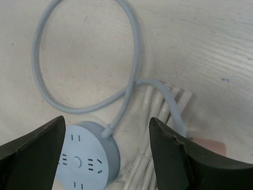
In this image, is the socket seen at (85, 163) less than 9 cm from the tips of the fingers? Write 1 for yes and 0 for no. 0
